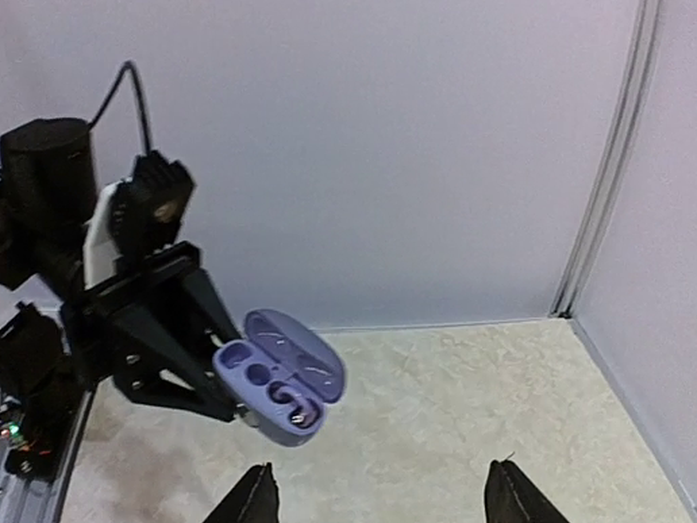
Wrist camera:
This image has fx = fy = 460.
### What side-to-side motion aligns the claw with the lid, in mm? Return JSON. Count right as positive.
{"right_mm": -41}

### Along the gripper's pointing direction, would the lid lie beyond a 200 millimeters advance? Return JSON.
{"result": false}

